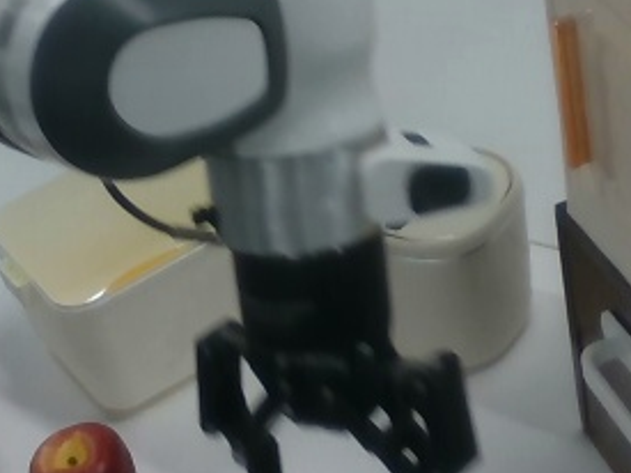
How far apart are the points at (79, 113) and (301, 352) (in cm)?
17.3
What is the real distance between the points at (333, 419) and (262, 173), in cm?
14.2
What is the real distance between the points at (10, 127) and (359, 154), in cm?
15.4
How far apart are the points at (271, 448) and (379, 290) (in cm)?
12.9
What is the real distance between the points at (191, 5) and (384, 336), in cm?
20.0
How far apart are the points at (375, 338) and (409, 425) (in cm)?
5.6
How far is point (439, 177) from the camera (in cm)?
63.6
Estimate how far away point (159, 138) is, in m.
0.554
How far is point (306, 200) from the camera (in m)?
0.616
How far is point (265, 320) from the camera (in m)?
0.650
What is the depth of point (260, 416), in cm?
70.0
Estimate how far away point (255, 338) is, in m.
0.659
